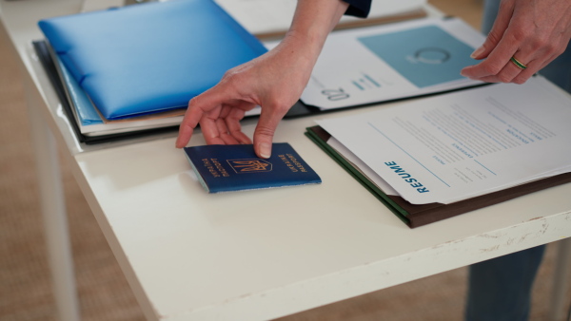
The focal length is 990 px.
What depth does the camera see the blue passport located at (x=248, y=167) at in inches? Answer: Somewhere near 41.9 inches.
I'm trying to tell which is farther from the camera, the surface at (x=371, y=43) or the surface at (x=444, y=237). Answer: It would be the surface at (x=371, y=43).
Could you figure out which of the surface at (x=263, y=209) and the document with blue header located at (x=391, y=64) is farther away? Answer: The document with blue header located at (x=391, y=64) is more distant.
What distance separates the surface at (x=208, y=100) from the camera in inches? Answer: Looks like 43.6 inches.
